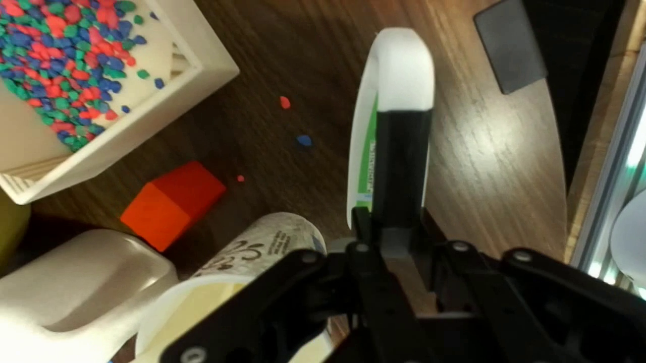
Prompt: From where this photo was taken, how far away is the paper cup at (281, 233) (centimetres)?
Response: approx. 21.0 cm

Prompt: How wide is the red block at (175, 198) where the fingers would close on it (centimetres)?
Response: approx. 3.1 cm

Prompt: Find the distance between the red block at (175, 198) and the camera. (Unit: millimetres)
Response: approx. 199 mm

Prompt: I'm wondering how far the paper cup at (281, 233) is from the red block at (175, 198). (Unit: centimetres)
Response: approx. 6.0 cm

